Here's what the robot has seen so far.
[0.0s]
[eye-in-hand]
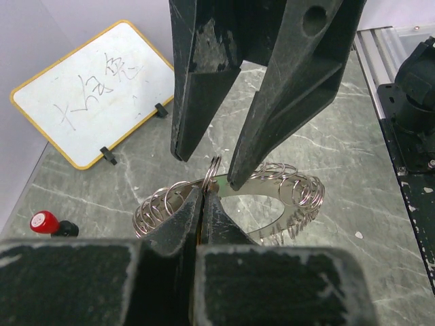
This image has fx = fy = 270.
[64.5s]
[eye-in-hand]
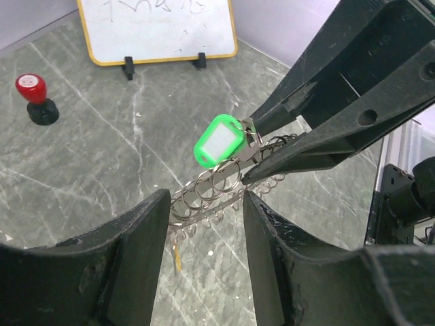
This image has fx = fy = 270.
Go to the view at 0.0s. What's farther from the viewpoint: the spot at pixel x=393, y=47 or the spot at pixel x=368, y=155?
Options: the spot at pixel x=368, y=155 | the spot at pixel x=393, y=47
the spot at pixel x=393, y=47
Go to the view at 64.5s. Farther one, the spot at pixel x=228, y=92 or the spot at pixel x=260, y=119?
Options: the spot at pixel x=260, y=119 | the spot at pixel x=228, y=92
the spot at pixel x=228, y=92
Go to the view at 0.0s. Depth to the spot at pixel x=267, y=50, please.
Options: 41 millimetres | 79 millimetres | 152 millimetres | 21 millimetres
152 millimetres
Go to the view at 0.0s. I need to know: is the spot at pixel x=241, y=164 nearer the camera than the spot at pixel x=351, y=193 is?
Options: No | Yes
Yes
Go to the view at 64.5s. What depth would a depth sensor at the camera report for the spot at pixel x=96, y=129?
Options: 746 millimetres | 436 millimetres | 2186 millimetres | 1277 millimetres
436 millimetres
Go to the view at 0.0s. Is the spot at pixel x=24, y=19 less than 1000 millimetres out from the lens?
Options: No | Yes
Yes
